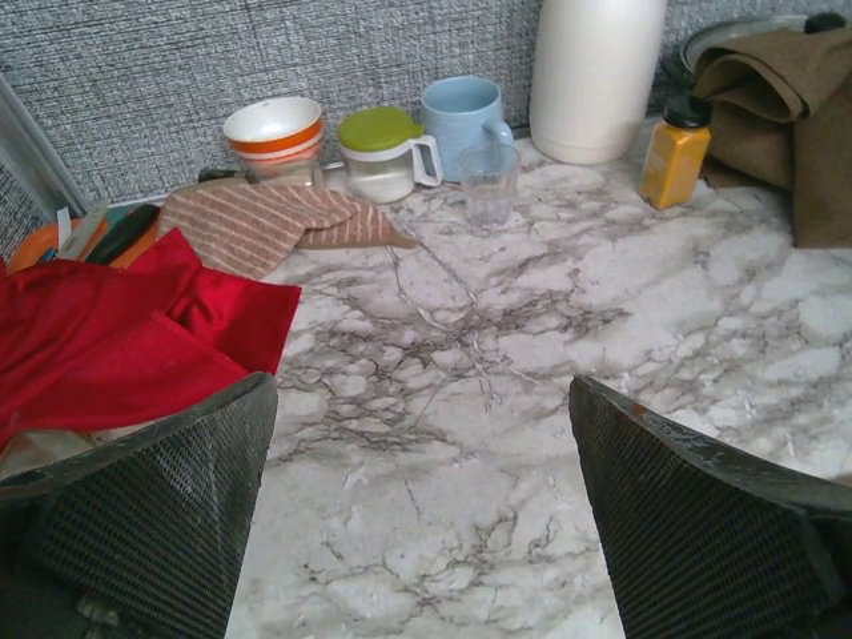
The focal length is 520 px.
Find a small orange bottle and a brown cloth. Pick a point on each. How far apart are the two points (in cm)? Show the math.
Small orange bottle: pixel (679, 145), depth ≈ 49.9 cm
Brown cloth: pixel (241, 225), depth ≈ 53.1 cm
Gap across the image ≈ 43.9 cm
Depth gap = 53.1 − 49.9 = 3.2 cm
Total distance = √(gap across the image² + depth gap²) = √(43.9² + 3.2²) = 44.0 cm
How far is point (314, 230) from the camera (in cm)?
56.0
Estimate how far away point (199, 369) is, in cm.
41.8
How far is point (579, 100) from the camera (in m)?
0.573
